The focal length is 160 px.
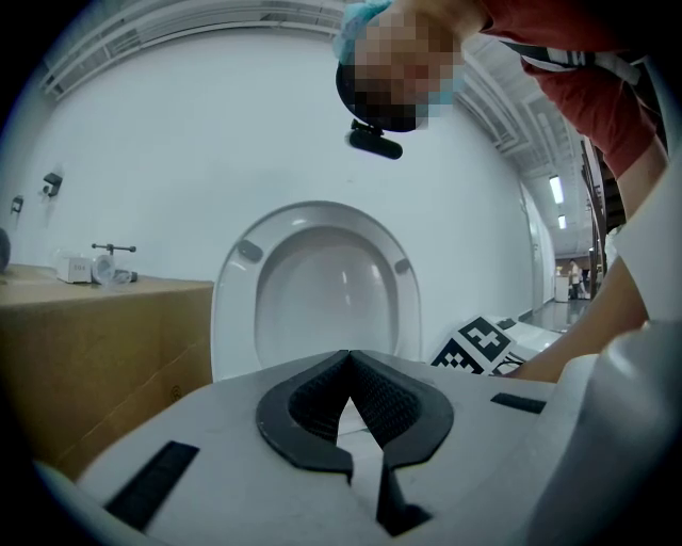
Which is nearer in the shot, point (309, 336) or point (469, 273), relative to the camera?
point (309, 336)

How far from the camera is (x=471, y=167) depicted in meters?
0.912

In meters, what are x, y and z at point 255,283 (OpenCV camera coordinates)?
(-0.127, 0.014, 0.215)

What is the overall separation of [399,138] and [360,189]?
449 millimetres

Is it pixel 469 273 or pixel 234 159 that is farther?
pixel 469 273

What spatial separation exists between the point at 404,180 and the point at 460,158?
76.4 centimetres

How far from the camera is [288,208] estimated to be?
0.823 ft

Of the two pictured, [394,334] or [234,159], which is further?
[234,159]

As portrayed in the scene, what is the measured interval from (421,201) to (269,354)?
30.92 inches

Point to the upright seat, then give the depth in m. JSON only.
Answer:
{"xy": [230, 309], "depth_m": 0.196}

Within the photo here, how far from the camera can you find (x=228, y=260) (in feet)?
0.675

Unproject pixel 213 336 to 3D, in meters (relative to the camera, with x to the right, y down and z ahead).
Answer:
(-0.177, 0.087, 0.177)

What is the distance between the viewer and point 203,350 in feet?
0.930

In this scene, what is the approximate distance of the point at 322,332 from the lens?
0.249 m

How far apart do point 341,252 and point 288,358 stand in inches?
7.71

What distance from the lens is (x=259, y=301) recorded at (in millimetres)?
217

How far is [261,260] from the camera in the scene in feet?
0.727

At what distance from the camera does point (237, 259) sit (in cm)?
21.0
